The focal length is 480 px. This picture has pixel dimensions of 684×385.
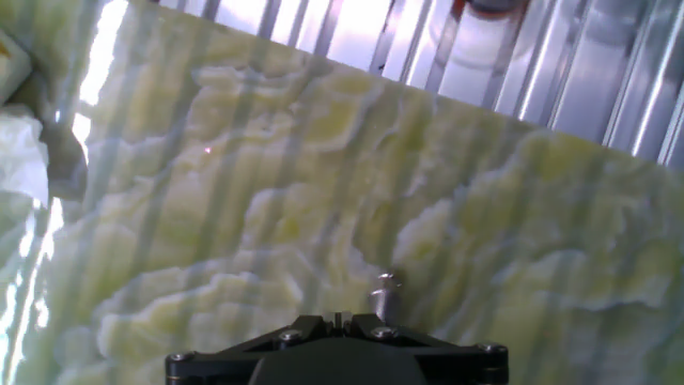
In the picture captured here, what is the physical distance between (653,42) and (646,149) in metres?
0.070

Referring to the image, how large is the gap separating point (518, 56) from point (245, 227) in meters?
0.214

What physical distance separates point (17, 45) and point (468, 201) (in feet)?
1.036

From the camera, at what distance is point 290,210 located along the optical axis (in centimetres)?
32.4

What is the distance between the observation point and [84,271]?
13.02 inches

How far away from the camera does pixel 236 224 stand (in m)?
0.326

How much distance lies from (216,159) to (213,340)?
0.402 feet

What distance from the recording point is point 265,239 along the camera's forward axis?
0.326 meters

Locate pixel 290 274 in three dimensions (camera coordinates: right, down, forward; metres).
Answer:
(-0.037, 0.058, 0.326)

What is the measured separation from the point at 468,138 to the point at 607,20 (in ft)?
0.386

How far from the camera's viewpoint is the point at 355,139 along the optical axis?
321mm

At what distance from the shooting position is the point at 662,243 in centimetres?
31.7

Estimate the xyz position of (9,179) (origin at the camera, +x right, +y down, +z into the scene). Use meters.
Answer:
(-0.222, -0.006, 0.320)

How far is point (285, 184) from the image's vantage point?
1.063 ft

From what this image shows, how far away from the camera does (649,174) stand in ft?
1.038

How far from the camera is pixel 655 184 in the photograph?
0.316 metres

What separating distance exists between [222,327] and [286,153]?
0.413 ft

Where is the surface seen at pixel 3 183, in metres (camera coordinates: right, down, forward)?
(-0.228, -0.003, 0.323)
